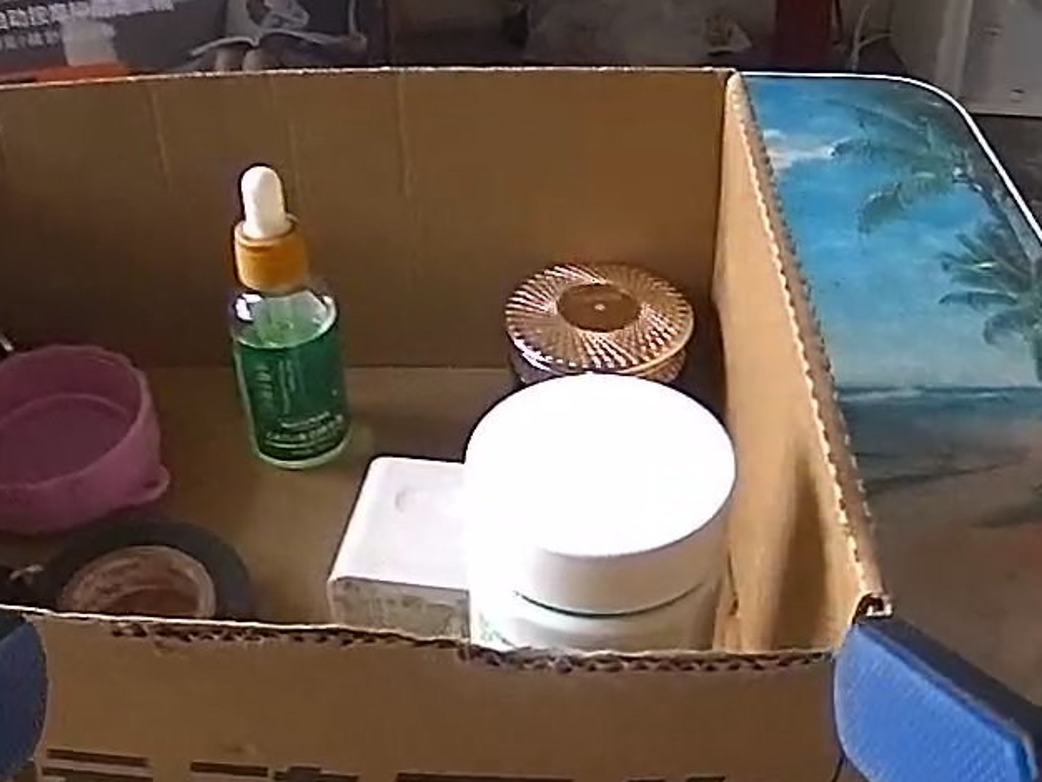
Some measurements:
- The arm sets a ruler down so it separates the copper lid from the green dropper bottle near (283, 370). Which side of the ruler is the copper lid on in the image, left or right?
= right
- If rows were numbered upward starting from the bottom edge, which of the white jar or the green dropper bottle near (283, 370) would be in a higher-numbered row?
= the green dropper bottle
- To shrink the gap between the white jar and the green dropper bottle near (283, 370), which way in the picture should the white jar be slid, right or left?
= left
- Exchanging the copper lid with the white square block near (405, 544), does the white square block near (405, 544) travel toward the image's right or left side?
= right
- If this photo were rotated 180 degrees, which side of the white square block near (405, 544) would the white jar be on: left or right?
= left
